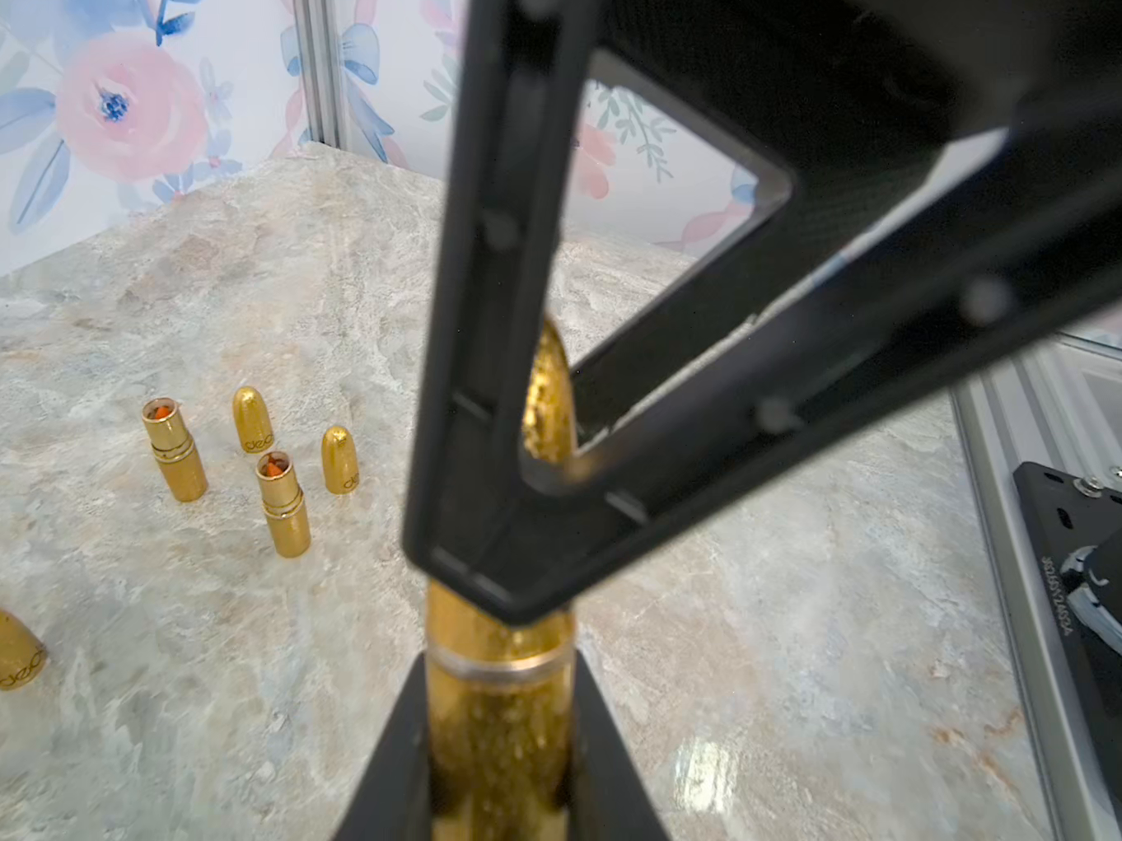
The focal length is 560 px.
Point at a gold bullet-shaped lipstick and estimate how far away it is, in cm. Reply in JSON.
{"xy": [338, 451], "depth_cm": 29.9}
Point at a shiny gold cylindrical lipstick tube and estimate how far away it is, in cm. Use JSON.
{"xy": [178, 458], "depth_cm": 29.5}
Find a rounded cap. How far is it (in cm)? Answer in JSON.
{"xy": [8, 653], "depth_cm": 22.7}
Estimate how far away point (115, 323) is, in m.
0.402
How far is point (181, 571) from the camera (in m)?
0.273
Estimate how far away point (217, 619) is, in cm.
25.7
